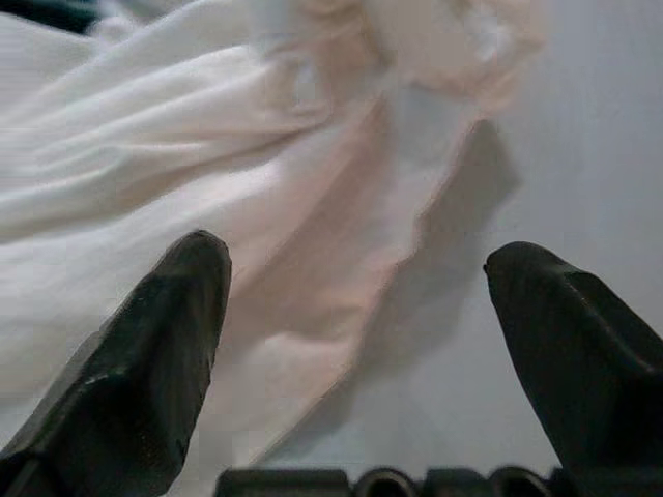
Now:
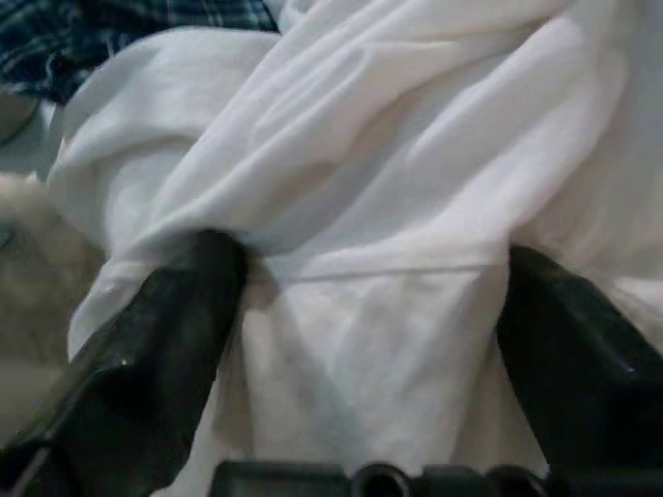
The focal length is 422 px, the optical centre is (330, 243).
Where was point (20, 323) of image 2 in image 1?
out of view
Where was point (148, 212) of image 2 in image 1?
out of view
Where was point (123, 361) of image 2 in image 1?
on the gripper
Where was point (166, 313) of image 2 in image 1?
on the gripper
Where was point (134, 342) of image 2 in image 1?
on the gripper
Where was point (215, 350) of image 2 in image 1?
on the gripper
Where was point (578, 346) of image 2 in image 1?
on the gripper
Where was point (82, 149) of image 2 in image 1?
out of view
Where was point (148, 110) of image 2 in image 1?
out of view
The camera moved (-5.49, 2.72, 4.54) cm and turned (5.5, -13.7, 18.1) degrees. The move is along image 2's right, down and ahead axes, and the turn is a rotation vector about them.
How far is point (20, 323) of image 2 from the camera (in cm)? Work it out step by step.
Same point in image 1: out of view, so can't triangulate
Depth by eye: about 87.0 cm
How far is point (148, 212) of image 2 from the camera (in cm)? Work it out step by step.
Same point in image 1: out of view, so can't triangulate
Depth by eye: about 9.7 cm
